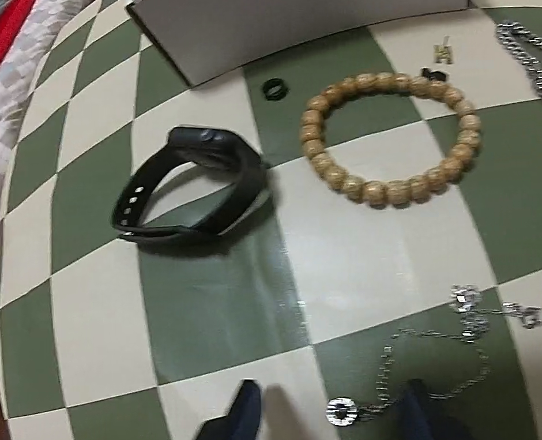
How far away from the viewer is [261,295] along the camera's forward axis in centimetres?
13.9

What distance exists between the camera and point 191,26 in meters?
0.160

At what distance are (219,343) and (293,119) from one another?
0.107 metres

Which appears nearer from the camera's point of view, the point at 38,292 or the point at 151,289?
the point at 151,289

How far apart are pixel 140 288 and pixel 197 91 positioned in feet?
0.372

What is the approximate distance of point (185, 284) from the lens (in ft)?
0.499

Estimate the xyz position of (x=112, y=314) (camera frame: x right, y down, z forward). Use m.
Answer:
(-0.081, 0.043, 0.161)

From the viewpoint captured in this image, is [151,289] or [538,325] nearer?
[538,325]

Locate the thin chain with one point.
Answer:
[444,359]

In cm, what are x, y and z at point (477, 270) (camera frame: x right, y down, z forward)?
(7.6, 1.6, 11.5)

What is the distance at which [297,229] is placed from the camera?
0.144 meters

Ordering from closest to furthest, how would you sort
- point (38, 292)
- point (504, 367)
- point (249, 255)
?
1. point (504, 367)
2. point (249, 255)
3. point (38, 292)

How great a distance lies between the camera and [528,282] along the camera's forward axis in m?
0.106

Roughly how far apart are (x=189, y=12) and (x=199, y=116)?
59mm

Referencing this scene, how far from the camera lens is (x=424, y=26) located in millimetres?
167

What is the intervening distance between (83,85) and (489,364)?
1.095ft

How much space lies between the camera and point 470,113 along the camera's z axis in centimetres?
13.4

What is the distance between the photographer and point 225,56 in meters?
0.184
